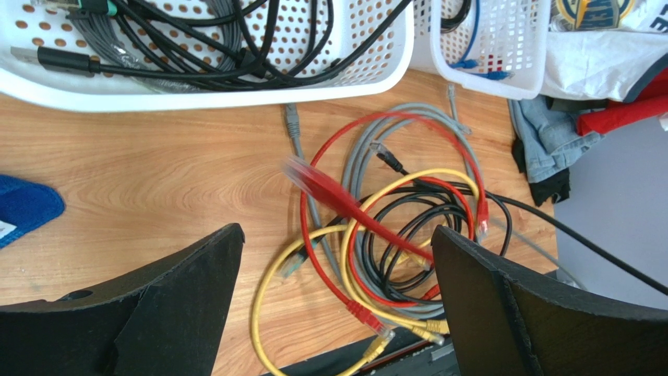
How far is it, along the gripper's heading, from the fingertips to the basket at [35, 26]?
14.8cm
Ignoring left-right and up-down, how far ahead of the fingers along the gripper's axis is the blue cloth at [31, 202]?
5.2cm
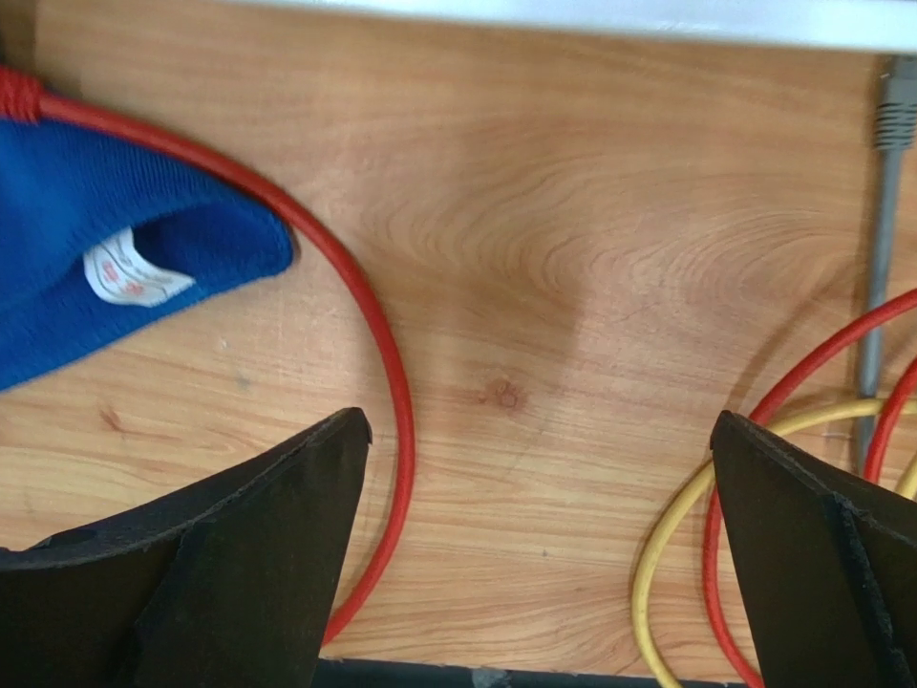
How far is it, along the gripper's heading, from the fingertips to the blue cloth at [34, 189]?
6.4cm
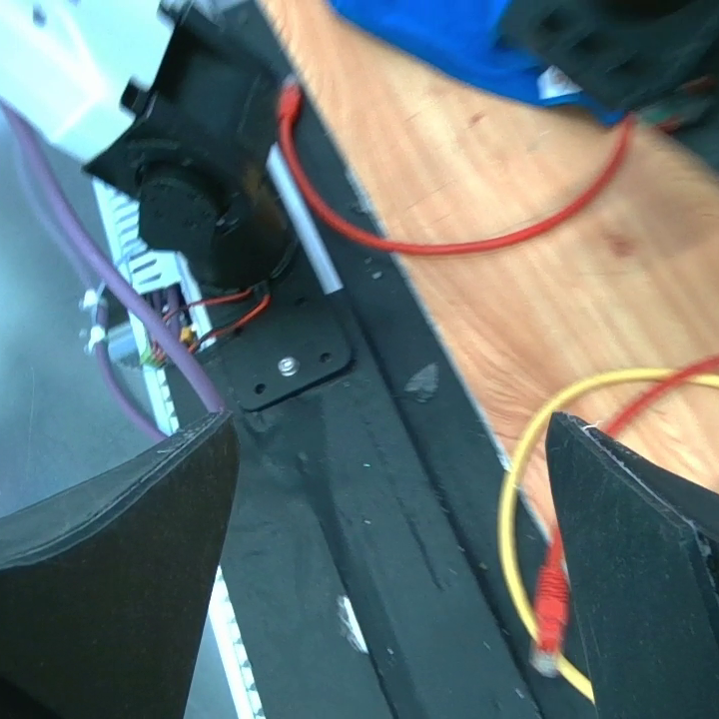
How far is it, along the gripper's heading, from the fingertips to the blue cloth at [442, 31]?
38.0cm
